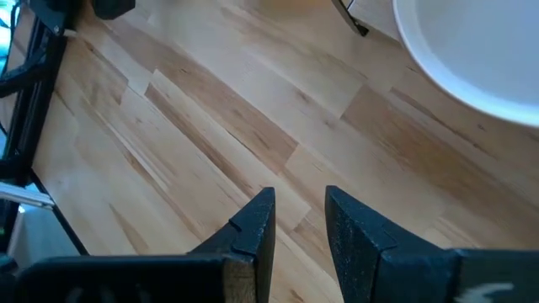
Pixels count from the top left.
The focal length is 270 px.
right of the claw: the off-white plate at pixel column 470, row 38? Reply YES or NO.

YES

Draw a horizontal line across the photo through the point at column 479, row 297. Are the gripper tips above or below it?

above

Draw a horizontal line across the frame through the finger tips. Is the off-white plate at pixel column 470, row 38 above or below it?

above

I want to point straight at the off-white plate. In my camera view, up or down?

up

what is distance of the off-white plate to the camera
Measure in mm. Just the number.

169

